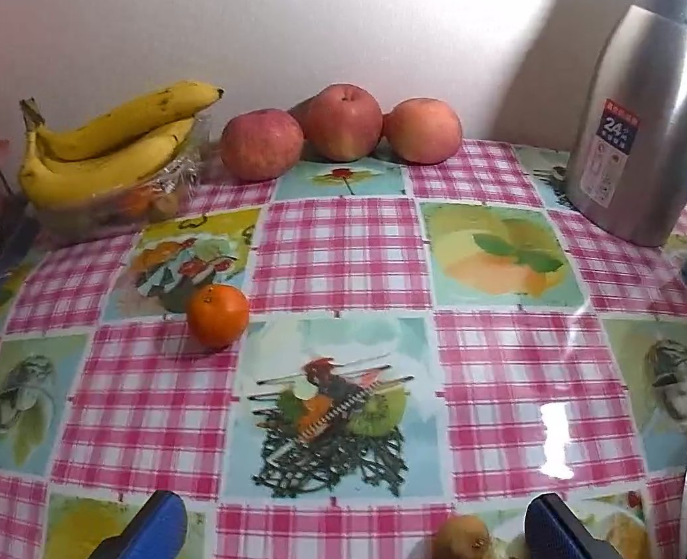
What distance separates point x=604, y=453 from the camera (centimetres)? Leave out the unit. 18.4
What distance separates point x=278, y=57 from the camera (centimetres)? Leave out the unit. 37.8
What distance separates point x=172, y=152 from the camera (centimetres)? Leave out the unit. 34.2
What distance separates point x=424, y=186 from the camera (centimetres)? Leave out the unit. 36.0
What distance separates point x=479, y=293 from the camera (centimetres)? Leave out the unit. 26.9
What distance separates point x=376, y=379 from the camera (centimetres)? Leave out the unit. 22.8
